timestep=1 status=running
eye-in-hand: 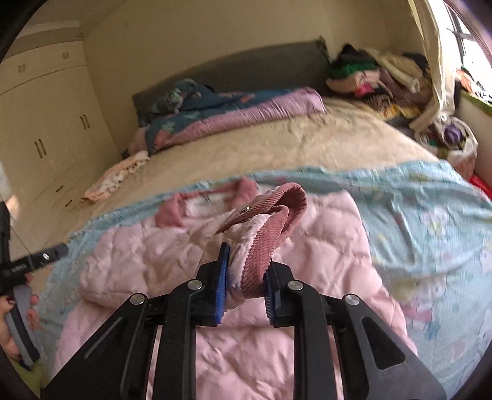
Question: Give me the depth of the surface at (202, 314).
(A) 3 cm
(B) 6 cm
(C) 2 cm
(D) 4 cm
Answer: (B) 6 cm

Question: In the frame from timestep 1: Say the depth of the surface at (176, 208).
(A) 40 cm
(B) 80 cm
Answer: (A) 40 cm

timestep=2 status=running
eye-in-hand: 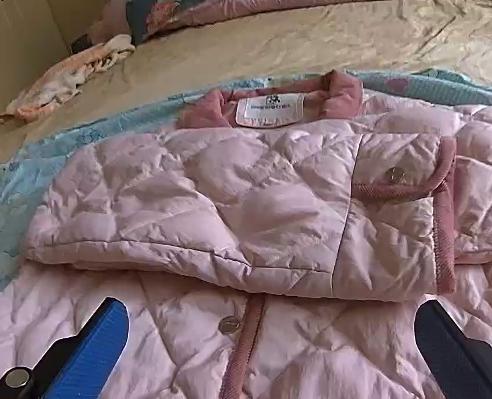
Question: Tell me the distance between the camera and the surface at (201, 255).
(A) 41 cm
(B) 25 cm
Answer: (B) 25 cm

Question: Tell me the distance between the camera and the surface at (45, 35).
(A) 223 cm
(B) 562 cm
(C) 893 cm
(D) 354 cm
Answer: (A) 223 cm

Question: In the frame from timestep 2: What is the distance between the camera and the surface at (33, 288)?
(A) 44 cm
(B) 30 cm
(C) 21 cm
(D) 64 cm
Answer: (B) 30 cm

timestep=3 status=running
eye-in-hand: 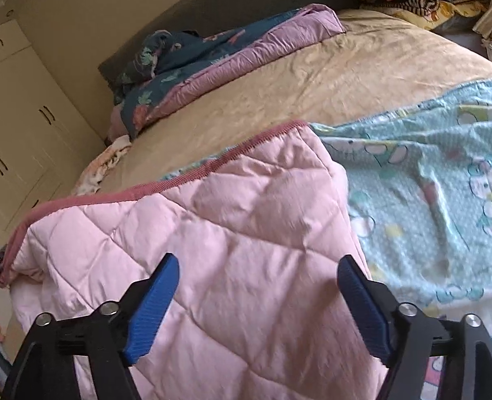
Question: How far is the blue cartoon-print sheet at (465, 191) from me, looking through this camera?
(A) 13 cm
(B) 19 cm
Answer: (B) 19 cm

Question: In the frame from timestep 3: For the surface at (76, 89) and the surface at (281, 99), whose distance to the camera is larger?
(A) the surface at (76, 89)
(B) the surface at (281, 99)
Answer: (A) the surface at (76, 89)

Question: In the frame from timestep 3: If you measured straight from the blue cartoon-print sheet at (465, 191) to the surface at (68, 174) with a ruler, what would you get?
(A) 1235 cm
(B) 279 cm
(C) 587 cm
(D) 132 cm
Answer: (B) 279 cm

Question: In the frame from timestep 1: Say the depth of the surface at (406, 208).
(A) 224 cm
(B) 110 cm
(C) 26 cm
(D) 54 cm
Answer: (C) 26 cm

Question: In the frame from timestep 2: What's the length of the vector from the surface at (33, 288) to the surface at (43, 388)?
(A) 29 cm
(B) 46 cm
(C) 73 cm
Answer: (A) 29 cm

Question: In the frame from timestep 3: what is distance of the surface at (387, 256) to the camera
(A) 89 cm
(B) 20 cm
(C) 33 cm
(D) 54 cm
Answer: (B) 20 cm

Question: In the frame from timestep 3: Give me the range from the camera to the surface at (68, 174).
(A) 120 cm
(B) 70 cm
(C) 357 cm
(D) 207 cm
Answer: (D) 207 cm

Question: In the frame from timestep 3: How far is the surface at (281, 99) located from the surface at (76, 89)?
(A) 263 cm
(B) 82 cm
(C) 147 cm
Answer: (A) 263 cm

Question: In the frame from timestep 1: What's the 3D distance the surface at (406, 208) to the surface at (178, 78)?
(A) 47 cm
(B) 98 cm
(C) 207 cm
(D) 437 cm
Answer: (C) 207 cm

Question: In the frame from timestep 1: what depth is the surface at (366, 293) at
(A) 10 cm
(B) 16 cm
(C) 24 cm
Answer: (B) 16 cm

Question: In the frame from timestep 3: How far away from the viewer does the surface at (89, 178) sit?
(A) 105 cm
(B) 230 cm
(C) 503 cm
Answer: (A) 105 cm

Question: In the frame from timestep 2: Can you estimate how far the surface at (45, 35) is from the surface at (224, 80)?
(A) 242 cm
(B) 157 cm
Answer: (A) 242 cm

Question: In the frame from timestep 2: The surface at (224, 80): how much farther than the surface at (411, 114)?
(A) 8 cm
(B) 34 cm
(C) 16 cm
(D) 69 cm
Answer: (B) 34 cm

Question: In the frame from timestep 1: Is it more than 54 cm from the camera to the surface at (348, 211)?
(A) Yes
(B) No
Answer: (B) No

